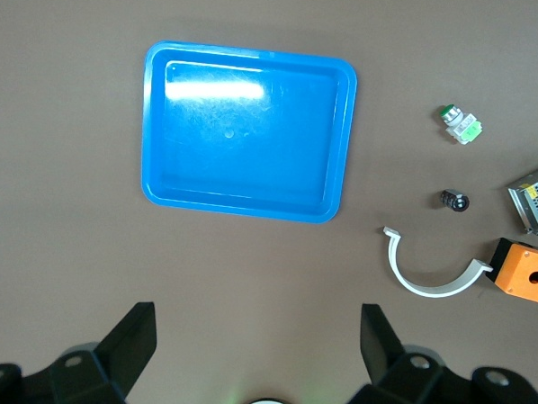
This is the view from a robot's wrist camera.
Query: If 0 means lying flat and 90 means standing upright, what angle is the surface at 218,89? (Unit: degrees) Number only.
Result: 0
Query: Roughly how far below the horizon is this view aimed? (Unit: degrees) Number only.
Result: 76
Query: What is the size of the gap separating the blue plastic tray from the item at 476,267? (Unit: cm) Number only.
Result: 8.6
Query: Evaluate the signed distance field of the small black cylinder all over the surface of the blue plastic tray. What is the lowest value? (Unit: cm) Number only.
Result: 16.7
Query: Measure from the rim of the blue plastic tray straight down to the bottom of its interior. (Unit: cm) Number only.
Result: 2.6
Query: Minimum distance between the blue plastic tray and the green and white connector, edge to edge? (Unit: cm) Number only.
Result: 14.0
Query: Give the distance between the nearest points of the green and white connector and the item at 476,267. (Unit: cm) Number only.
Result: 17.2
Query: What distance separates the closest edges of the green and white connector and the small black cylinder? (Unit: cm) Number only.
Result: 7.6
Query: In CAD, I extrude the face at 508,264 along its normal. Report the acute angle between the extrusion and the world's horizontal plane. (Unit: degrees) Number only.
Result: 7
